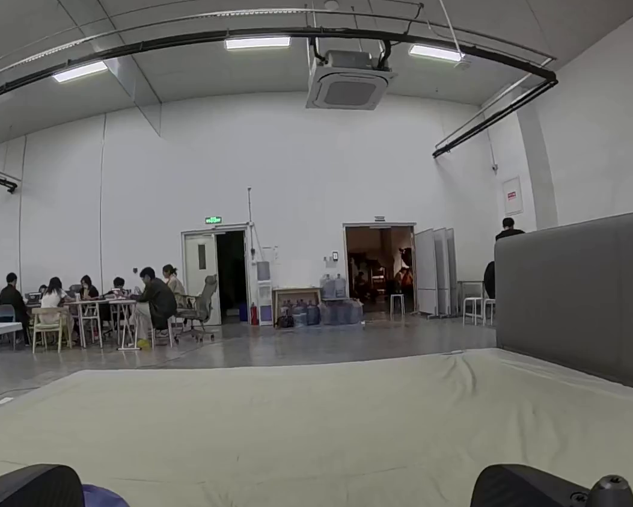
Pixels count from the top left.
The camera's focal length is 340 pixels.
[INFO] the spot at pixel (119, 55) → the spot at pixel (80, 172) length (m): 4.77
[INFO] measured depth of the spot at pixel (119, 55) (m): 3.23
[INFO] measured depth of the spot at pixel (80, 172) (m): 6.71
[INFO] distance from camera to the spot at pixel (418, 341) (m): 4.61
[INFO] lens-to-spot at pixel (69, 177) distance (m): 6.65
[INFO] range to the spot at pixel (346, 136) (m): 7.71
